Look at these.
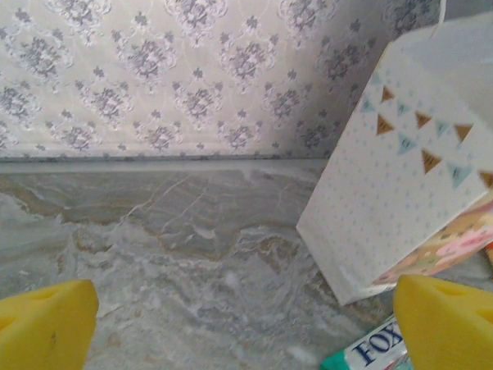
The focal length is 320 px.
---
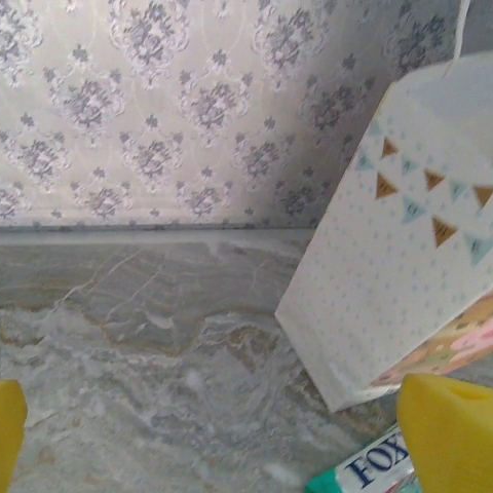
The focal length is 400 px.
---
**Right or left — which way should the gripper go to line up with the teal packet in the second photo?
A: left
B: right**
B

